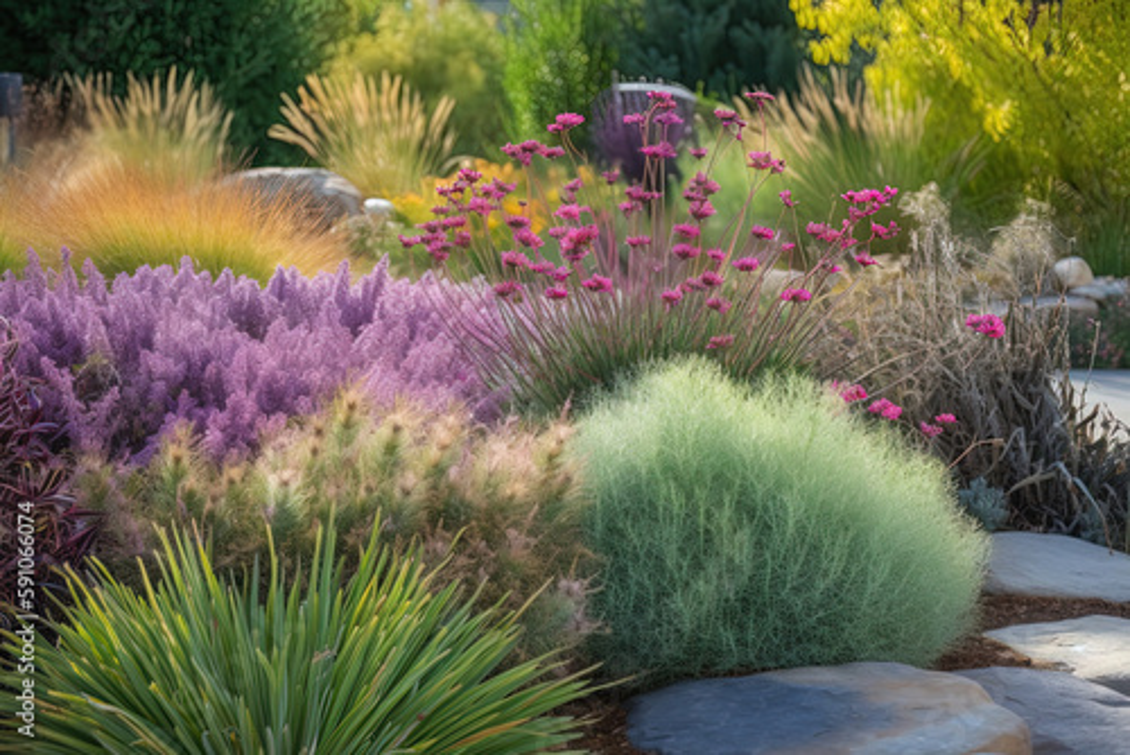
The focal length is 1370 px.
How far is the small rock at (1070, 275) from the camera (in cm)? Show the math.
Edge pixels: (1054, 277), (1090, 267)
Real span ~ 30.5 cm
Span in the image = sqrt((1090 - 1054)**2 + (277 - 267)**2) = 37 px
Distance from the camera = focal length * real span / span in the image = 1370 * 30.5 / 37 = 1129.3 cm
